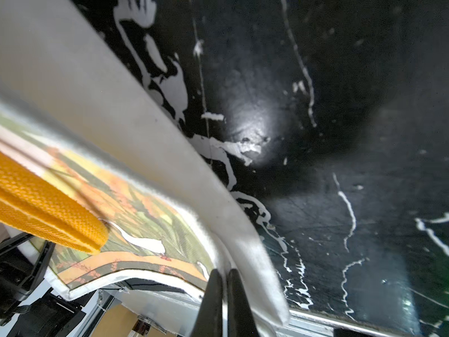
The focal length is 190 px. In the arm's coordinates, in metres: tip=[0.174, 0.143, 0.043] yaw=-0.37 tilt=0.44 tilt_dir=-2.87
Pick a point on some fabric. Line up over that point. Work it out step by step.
Fabric: at (8, 193)
Going straight down, the gripper lands at: (238, 250)
Gap right in the image ≈ -0.131 m
Gap up in the image ≈ 0.020 m
Image right, in the arm's axes = (cos(yaw), sin(yaw)) = (cos(-0.37), sin(-0.37)) = (0.932, -0.362)
Image up, in the arm's axes = (-sin(yaw), cos(yaw)) = (0.362, 0.932)
Move = gap right × image right + gap up × image up = -0.131 × (0.932, -0.362) + 0.020 × (0.362, 0.932) = (-0.115, 0.066) m
New position = tip + move = (0.174, 0.143) + (-0.115, 0.066) = (0.059, 0.209) m
Length of the move = √((-0.115)² + 0.066²) = 0.133 m
Lined up to begin with (within 0.02 m)? 0.133 ≥ 0.02, so no
